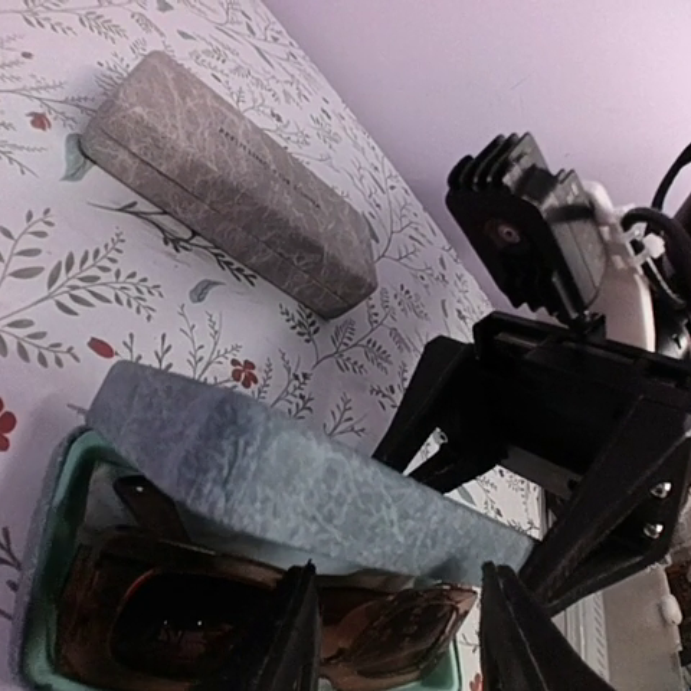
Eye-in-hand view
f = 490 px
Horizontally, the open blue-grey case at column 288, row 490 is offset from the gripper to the left.
